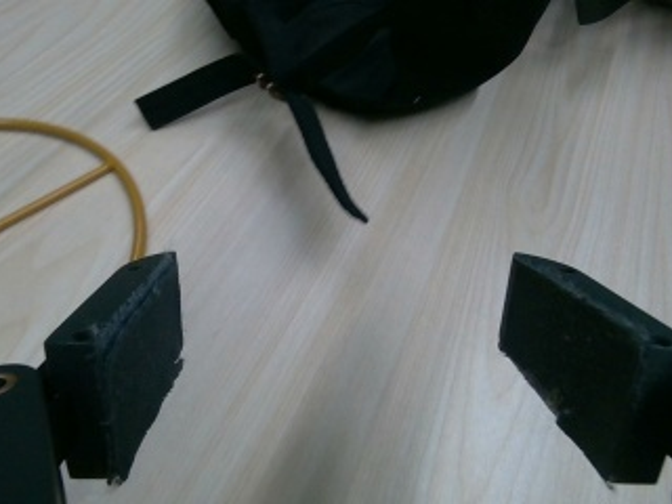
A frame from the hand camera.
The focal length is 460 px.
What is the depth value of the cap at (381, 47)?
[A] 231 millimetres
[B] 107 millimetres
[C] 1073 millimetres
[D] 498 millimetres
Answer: [A] 231 millimetres
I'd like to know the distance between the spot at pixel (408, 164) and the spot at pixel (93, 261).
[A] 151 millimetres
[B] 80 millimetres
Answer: [A] 151 millimetres
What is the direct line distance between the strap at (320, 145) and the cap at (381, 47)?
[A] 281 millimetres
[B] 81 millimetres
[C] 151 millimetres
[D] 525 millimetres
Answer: [B] 81 millimetres
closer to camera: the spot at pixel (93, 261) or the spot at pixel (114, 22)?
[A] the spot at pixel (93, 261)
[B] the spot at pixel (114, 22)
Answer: [A] the spot at pixel (93, 261)
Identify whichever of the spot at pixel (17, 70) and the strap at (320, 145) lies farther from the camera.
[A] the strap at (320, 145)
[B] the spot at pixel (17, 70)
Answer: [B] the spot at pixel (17, 70)
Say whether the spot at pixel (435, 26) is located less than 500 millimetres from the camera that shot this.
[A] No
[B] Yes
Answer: [B] Yes
